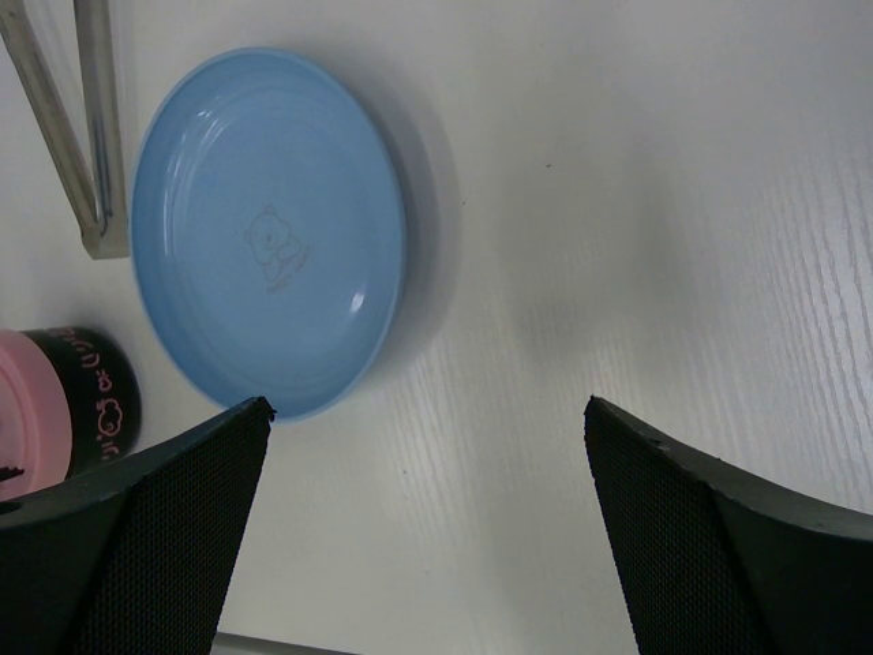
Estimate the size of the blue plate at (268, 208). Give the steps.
Physical size ~ 18.9 cm
Edge pixels: (268, 49), (268, 397)
Size in pixels = 397 - 49 = 348 px
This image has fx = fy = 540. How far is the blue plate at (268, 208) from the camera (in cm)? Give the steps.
Distance from the camera = focal length * physical size / size in pixels = 540 * 18.9 / 348 = 29.3 cm
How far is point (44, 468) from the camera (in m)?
0.34
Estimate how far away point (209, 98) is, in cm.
29.9
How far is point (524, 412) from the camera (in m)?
0.26
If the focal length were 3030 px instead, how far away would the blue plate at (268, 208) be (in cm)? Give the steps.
Distance from the camera = focal length * physical size / size in pixels = 3030 * 18.9 / 348 = 164.6 cm
